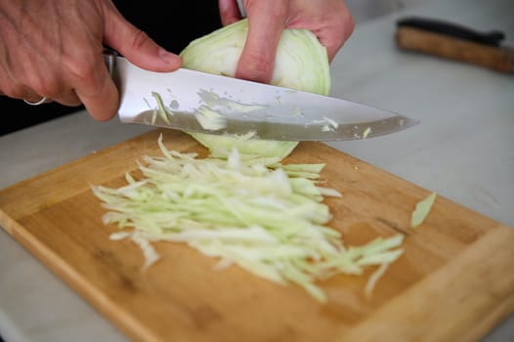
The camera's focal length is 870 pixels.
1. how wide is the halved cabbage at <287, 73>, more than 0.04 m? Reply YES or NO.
YES
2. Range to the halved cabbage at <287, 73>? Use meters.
0.595 m or so.
